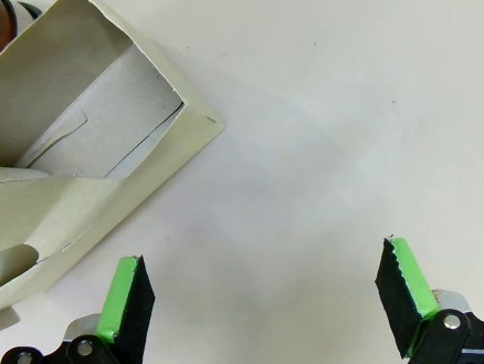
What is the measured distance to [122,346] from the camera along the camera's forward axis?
0.099m

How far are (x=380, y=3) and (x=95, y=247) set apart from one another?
0.247 metres

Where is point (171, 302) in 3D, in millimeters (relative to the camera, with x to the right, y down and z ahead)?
(-45, 77, 247)

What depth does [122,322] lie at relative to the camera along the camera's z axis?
4.00 inches

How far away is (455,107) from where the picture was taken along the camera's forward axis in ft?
0.734

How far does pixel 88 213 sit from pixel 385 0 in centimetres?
21.9

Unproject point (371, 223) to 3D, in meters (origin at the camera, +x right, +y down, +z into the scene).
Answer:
(0.077, 0.026, 0.231)

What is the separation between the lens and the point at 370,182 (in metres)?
0.231

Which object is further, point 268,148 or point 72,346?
point 268,148

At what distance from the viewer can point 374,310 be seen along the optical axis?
0.230 meters

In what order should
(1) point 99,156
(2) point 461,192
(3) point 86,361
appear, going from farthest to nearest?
(1) point 99,156 → (2) point 461,192 → (3) point 86,361

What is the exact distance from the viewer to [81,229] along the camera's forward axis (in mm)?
195

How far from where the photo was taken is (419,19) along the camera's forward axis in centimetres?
22.7

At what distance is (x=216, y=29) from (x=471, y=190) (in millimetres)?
192

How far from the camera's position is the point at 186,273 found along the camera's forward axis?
0.805 feet

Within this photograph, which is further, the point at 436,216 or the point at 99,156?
the point at 99,156

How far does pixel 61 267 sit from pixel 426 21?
279 mm
